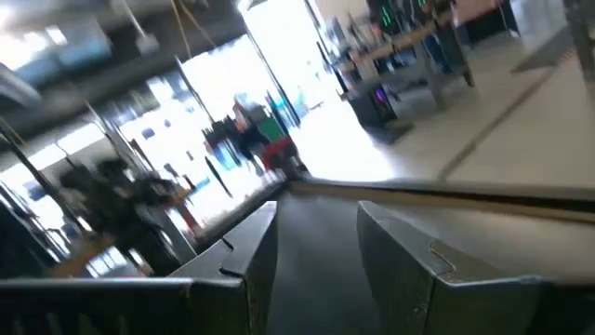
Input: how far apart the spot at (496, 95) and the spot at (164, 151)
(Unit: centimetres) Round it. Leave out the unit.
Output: 404
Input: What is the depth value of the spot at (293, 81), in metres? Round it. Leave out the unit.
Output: 4.77
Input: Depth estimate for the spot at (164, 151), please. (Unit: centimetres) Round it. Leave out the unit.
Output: 421
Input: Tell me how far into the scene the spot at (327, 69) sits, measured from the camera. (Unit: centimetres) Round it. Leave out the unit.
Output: 474
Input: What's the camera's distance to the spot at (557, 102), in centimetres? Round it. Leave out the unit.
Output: 226
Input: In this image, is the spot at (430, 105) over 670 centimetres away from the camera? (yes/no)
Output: No
